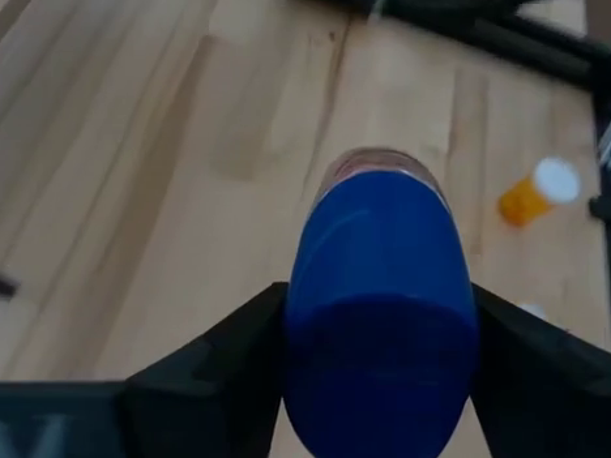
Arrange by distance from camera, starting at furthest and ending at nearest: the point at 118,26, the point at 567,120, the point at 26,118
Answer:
the point at 567,120 → the point at 118,26 → the point at 26,118

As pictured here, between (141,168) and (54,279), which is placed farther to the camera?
(141,168)

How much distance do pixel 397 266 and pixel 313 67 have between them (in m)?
0.416

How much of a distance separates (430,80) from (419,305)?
0.463m

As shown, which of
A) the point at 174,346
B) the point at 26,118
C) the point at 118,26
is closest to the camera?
the point at 174,346

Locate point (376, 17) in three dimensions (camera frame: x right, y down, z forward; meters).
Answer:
(0.086, -0.254, 0.503)

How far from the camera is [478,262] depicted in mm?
402

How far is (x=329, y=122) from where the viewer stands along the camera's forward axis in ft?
1.414

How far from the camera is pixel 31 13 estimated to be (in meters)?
0.412

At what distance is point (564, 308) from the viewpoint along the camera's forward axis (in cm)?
40.1

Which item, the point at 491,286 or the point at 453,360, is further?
the point at 491,286

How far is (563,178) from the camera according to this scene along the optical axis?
1.235 ft

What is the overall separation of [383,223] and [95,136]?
358mm

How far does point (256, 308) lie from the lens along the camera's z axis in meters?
0.088

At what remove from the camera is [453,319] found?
77 millimetres

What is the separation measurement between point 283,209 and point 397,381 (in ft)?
1.011

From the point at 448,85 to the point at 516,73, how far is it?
108 mm

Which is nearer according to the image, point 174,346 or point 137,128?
point 174,346

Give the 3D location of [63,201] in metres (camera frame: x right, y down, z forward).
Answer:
(-0.193, -0.022, 0.351)

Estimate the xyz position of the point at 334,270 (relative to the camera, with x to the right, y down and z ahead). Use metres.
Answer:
(0.006, 0.008, 0.082)

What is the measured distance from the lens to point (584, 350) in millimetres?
66

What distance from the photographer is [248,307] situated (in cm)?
8.9
